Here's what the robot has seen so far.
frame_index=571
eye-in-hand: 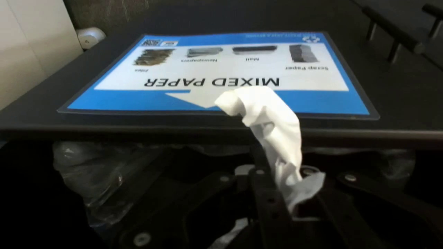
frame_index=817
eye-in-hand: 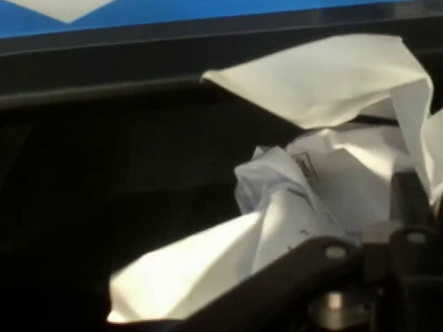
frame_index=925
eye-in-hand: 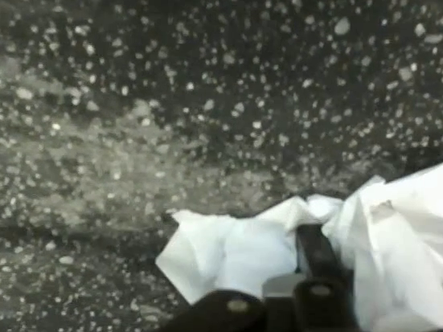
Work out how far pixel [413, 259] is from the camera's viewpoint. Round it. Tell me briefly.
The range from the camera to pixel [413, 259] is 13 cm.
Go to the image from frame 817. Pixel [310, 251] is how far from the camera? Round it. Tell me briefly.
From the lens, pixel [310, 251] is about 12 cm away.
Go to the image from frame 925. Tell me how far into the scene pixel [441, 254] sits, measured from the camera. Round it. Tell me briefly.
Pixel [441, 254] has a depth from the camera of 14 cm.
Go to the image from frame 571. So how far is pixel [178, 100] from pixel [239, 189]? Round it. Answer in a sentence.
Measured point to point, pixel [178, 100] and pixel [239, 189] are 15 cm apart.
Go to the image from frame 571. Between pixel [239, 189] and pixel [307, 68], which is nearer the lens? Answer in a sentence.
Of pixel [307, 68] and pixel [239, 189], the lower depth value goes to pixel [239, 189].
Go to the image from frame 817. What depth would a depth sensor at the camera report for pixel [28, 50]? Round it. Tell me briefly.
Pixel [28, 50] sits 21 cm from the camera.
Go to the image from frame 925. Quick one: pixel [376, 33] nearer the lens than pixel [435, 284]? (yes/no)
no
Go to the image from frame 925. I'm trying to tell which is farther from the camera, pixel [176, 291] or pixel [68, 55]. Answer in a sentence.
Of pixel [176, 291] and pixel [68, 55], the more remote from the camera is pixel [176, 291].
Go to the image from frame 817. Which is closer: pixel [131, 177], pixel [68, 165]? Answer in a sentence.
Weighing pixel [131, 177] against pixel [68, 165] for camera distance, the nearer is pixel [68, 165].
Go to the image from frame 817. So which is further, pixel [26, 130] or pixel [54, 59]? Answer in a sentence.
Given pixel [26, 130] and pixel [54, 59], the farther one from the lens is pixel [26, 130].
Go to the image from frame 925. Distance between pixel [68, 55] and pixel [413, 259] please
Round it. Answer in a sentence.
The vector from pixel [68, 55] to pixel [413, 259] has a length of 10 cm.
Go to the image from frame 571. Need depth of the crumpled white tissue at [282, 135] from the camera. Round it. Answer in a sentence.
Seen from the camera, the crumpled white tissue at [282, 135] lies at a depth of 14 cm.
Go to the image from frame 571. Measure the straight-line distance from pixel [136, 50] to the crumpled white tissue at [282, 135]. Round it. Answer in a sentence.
The segment joining pixel [136, 50] and the crumpled white tissue at [282, 135] has a length of 30 cm.
